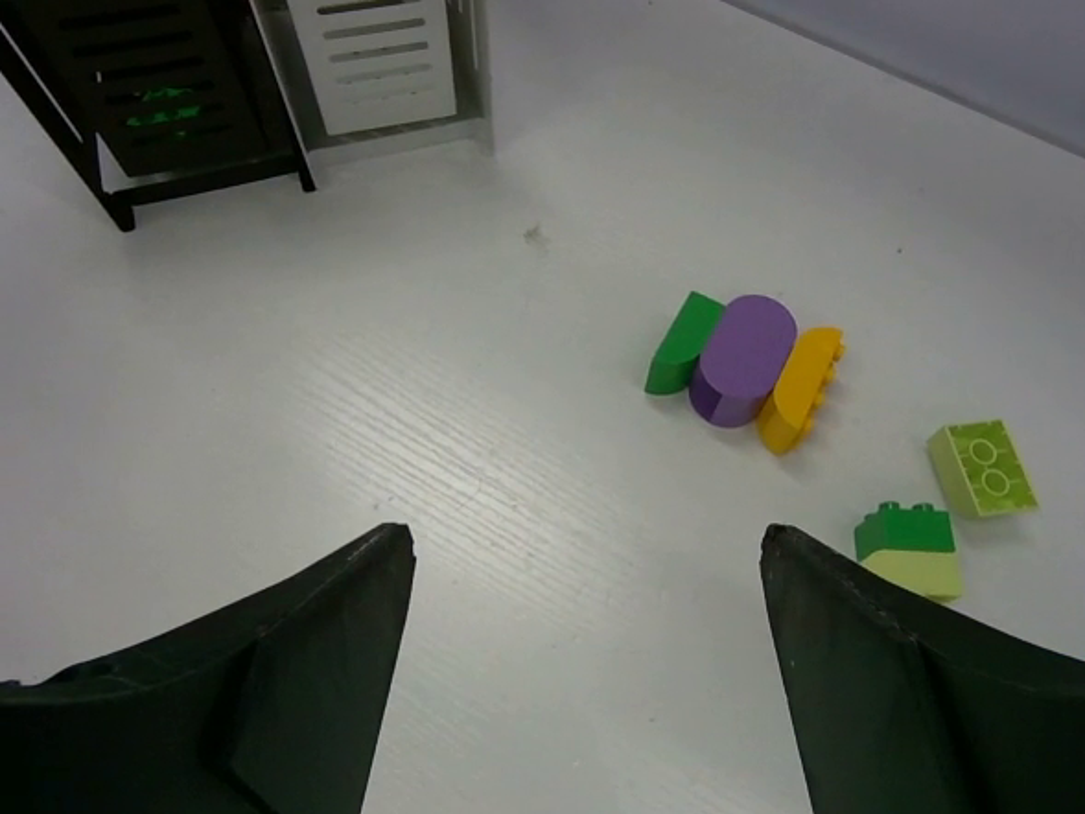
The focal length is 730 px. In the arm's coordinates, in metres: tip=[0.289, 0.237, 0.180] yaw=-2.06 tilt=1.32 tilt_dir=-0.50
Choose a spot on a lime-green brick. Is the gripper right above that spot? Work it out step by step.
Lime-green brick: at (977, 459)
Going straight down, the gripper lands at: (560, 675)
Error right in the picture ~ 0.196 m
Error up in the picture ~ 0.098 m
Picture right, in the arm's axes = (cos(yaw), sin(yaw)) = (cos(-2.06), sin(-2.06)) = (-0.470, -0.883)
Picture up, in the arm's axes = (-sin(yaw), cos(yaw)) = (0.883, -0.470)
Move = error right * picture right + error up * picture up = 0.196 * (-0.470, -0.883) + 0.098 * (0.883, -0.470) = (-0.006, -0.219) m
Target = tip + move = (0.289, 0.237) + (-0.006, -0.219) = (0.283, 0.018) m
Length of the move = sqrt((-0.006)**2 + (-0.219)**2) = 0.219 m
Lined up (within 0.02 m)? 0.219 >= 0.02, so no
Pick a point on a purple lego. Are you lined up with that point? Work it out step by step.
Purple lego: at (750, 345)
Going straight down, the gripper lands at: (560, 675)
Error right in the picture ~ 0.088 m
Error up in the picture ~ 0.149 m
Picture right, in the arm's axes = (cos(yaw), sin(yaw)) = (cos(-2.06), sin(-2.06)) = (-0.470, -0.883)
Picture up, in the arm's axes = (-sin(yaw), cos(yaw)) = (0.883, -0.470)
Move = error right * picture right + error up * picture up = 0.088 * (-0.470, -0.883) + 0.149 * (0.883, -0.470) = (0.090, -0.148) m
Target = tip + move = (0.289, 0.237) + (0.090, -0.148) = (0.379, 0.089) m
Length of the move = sqrt(0.090**2 + (-0.148)**2) = 0.173 m
Lined up (within 0.02 m)? 0.173 >= 0.02, so no
